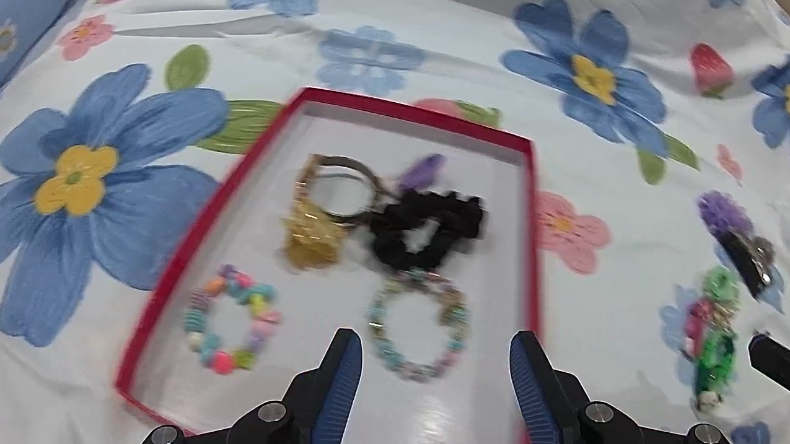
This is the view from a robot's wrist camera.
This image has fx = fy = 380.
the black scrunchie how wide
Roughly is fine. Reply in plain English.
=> It measures about 0.07 m.
